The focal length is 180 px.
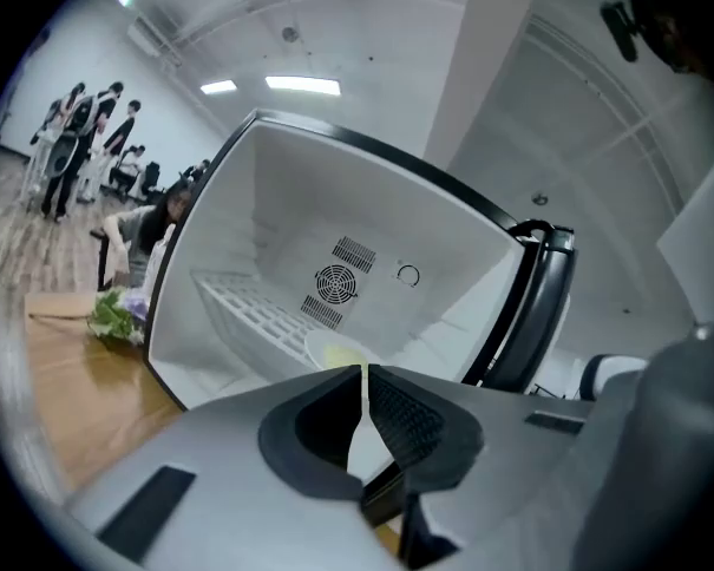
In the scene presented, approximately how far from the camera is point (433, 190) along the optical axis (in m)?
0.148

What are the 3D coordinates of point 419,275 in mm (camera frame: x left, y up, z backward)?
(-124, 20, -342)

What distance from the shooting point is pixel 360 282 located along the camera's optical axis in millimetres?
349

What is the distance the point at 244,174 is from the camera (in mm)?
206

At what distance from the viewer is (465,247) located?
200 mm

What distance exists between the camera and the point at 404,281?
345 millimetres

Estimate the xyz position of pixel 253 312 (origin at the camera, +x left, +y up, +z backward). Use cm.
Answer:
(14.8, -3.8, -23.3)

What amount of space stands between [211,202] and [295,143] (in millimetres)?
135

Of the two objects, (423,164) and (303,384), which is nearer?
(303,384)

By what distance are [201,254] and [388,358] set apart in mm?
372

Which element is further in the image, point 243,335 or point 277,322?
point 243,335

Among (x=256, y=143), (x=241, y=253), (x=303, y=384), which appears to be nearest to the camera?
(x=303, y=384)

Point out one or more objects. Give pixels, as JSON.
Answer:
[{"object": "open door", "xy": [538, 300]}, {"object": "plate", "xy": [336, 353]}]

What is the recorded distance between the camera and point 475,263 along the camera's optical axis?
0.202 meters

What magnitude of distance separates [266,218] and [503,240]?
36.1 centimetres

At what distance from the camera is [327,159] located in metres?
0.183

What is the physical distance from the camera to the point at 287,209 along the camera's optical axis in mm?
333

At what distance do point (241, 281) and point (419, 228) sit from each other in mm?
324
